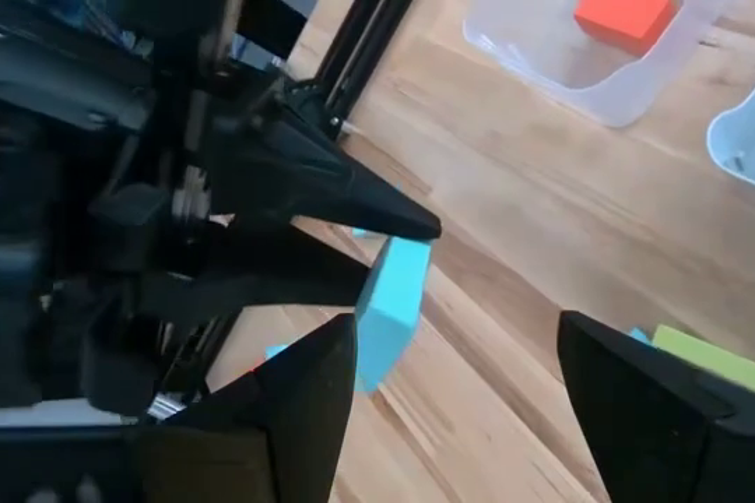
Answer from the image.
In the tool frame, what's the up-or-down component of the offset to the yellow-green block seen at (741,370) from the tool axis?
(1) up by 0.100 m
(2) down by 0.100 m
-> 2
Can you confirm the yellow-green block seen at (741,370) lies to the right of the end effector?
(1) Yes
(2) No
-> 1
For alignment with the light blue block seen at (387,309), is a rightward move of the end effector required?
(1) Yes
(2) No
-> 2
